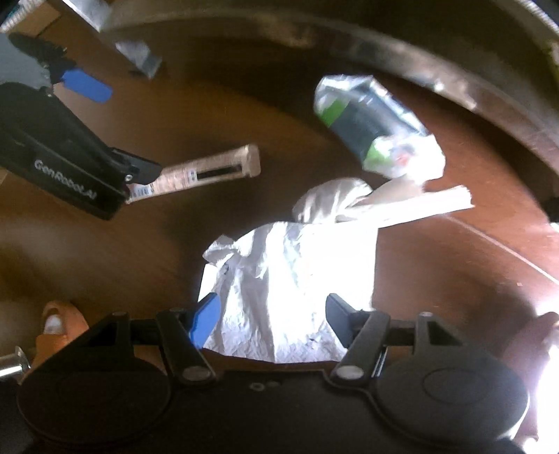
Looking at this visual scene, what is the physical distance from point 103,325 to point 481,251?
29.3cm

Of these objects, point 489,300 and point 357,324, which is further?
point 489,300

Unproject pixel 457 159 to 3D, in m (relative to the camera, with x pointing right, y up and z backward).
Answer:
(0.182, 0.079, -0.203)

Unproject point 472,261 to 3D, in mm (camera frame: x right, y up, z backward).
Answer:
(193, -22, -200)

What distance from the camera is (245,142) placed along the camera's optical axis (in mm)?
235

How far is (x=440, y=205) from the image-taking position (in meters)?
0.182

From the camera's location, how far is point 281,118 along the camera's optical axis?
0.231 m

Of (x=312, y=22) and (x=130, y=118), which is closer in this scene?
(x=312, y=22)

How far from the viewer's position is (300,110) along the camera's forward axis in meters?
0.228

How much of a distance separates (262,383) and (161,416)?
25 millimetres

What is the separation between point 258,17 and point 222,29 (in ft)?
0.126

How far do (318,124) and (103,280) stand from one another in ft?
0.946

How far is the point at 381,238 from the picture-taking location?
215mm

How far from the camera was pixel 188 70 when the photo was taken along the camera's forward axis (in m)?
0.252

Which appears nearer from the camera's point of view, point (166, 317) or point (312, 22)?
point (166, 317)

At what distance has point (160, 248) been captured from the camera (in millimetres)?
241

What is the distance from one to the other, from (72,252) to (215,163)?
0.235 metres

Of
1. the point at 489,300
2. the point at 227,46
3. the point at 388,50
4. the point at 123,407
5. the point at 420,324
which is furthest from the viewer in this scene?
the point at 227,46

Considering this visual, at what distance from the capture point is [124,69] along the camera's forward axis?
274mm

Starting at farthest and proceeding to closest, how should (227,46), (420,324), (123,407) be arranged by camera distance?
1. (227,46)
2. (420,324)
3. (123,407)

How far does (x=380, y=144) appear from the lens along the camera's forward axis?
0.601ft

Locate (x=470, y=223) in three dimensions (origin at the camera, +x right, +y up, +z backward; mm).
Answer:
(190, 15, -201)

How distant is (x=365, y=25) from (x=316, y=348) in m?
0.242
